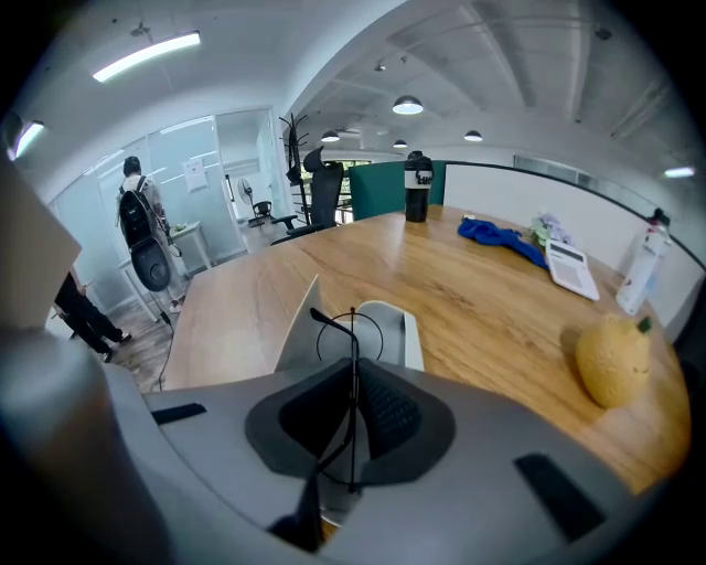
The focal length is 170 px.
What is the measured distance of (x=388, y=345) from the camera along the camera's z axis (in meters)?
0.151

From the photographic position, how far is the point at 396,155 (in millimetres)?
5006

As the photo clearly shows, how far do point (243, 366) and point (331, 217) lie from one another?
3.725 feet

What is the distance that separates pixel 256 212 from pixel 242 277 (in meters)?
4.643

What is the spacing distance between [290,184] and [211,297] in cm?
298.5

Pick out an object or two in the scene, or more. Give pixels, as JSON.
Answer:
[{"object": "open glasses case", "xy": [403, 330]}]

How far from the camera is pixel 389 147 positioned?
4622 mm

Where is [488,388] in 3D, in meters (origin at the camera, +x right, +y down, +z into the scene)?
(0.108, 0.091, 0.101)

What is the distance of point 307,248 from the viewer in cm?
36.5

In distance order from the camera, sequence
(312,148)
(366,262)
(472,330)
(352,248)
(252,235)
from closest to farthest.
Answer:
(472,330) → (366,262) → (352,248) → (252,235) → (312,148)

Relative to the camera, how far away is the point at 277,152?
2.093 m

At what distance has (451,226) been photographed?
0.446 m

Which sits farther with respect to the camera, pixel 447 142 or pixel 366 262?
pixel 447 142

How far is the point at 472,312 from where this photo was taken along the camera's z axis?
172mm

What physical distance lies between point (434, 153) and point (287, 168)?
448.4 cm

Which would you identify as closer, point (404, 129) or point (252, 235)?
point (252, 235)

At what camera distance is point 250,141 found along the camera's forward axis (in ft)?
9.449

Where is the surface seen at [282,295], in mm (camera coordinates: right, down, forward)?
(-107, 24, 227)
